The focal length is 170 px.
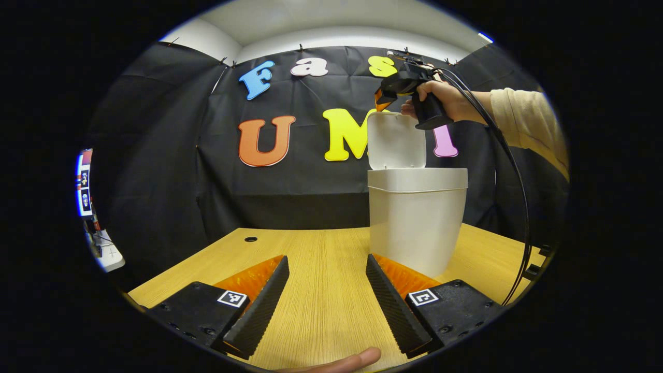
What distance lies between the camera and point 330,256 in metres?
0.429

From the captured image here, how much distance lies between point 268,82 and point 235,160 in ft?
1.759

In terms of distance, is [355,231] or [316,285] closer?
[316,285]

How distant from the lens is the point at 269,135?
698mm

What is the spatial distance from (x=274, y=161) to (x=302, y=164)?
0.412 ft

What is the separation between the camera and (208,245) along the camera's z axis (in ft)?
2.235

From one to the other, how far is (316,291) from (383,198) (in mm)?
240

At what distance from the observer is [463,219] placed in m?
0.666

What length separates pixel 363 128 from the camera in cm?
70.2

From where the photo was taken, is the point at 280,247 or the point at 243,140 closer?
the point at 280,247

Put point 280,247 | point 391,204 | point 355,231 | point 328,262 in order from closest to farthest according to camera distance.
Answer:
point 391,204, point 328,262, point 280,247, point 355,231

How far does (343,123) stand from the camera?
2.297 ft

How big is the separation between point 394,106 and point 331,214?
0.697m

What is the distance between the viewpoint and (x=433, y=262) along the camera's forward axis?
0.248 m

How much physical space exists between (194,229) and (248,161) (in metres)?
0.497

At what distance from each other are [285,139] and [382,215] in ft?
1.954

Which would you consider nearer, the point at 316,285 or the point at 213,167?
the point at 316,285

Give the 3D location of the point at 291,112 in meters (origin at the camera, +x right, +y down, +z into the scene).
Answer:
(-0.179, -0.431, 0.703)

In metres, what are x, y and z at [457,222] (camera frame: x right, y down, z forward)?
(0.241, 0.066, 0.238)

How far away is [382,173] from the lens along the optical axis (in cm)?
27.6

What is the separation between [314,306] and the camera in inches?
8.65

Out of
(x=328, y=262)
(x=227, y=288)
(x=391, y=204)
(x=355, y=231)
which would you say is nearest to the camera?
(x=227, y=288)

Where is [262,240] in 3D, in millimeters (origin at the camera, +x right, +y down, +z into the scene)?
(-243, 203, 545)
